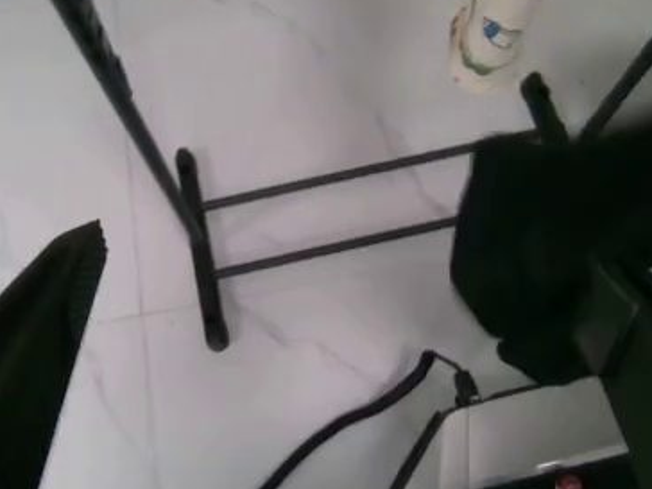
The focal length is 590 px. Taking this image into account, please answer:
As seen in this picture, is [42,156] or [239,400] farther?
[42,156]

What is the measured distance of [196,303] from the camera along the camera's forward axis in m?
1.04

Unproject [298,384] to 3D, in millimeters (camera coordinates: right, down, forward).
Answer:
(-47, 242, 996)

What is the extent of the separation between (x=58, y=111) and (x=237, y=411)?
2.363ft

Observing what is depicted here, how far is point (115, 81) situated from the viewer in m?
0.61

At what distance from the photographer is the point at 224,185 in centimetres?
113.0

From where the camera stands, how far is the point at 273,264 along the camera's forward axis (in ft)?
3.51

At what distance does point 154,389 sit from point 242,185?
1.370 feet

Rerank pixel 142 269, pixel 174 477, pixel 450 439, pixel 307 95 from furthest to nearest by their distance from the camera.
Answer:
pixel 307 95
pixel 142 269
pixel 174 477
pixel 450 439

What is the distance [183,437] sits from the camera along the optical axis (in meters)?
0.95

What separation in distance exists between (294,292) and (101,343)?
35.7 cm

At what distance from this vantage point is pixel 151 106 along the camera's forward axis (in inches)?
46.72

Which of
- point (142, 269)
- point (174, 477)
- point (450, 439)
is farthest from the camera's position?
point (142, 269)

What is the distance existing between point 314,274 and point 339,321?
97 millimetres

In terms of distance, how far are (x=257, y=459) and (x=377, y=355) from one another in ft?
0.88

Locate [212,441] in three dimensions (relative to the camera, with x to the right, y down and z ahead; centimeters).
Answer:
(-19.0, 33.2, 95.6)

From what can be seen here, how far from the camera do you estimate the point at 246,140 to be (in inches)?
45.99

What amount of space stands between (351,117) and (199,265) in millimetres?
437

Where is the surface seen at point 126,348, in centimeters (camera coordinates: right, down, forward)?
(-35.3, 18.6, 100.4)

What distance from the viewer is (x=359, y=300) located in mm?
1054

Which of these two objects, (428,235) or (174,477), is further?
(428,235)

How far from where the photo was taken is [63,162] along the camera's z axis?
3.713 ft

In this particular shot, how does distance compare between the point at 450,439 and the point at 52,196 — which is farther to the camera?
the point at 52,196
